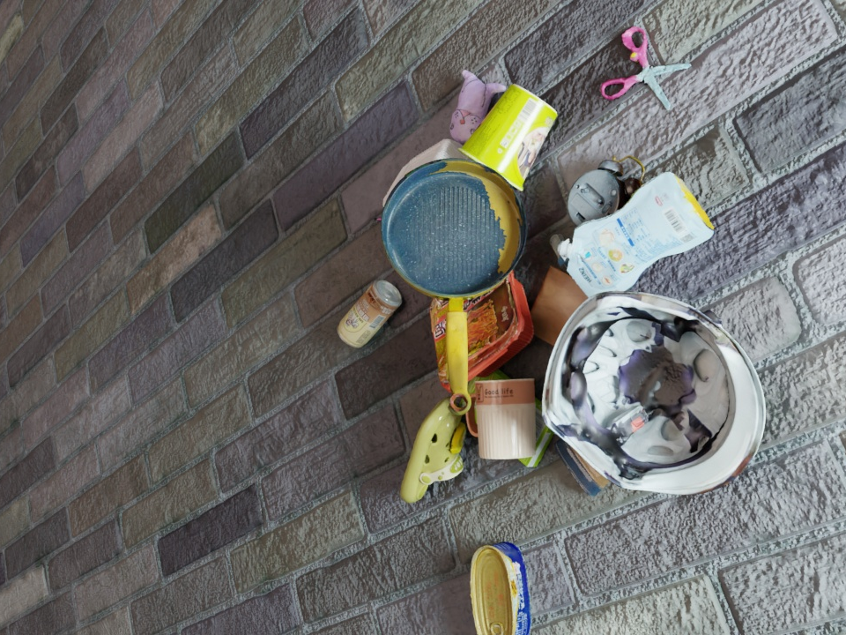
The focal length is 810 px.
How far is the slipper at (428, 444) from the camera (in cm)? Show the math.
Opposite edges: (447, 398), (416, 501)
True size across the line of sight ≈ 16.4 cm
Size in pixels = √((447 - 416)² + (501 - 398)²) = 108 px
Depth = focal length × true size / size in pixels = 810 × 16.4 / 108 = 123.0 cm
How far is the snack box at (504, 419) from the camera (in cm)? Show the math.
Opposite edges: (499, 370), (499, 460)
True size across the line of sight ≈ 13.1 cm
Size in pixels = 460 - 370 = 90 px
Depth = focal length × true size / size in pixels = 810 × 13.1 / 90 = 117.9 cm
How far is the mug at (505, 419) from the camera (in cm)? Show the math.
Opposite edges: (504, 380), (504, 460)
True size across the line of sight ≈ 11.1 cm
Size in pixels = 460 - 380 = 80 px
Depth = focal length × true size / size in pixels = 810 × 11.1 / 80 = 112.4 cm
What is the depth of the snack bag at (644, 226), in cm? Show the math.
Opposite edges: (571, 277), (695, 198)
True size across the line of sight ≈ 18.9 cm
Size in pixels = √((695 - 571)² + (277 - 198)²) = 147 px
Depth = focal length × true size / size in pixels = 810 × 18.9 / 147 = 104.1 cm
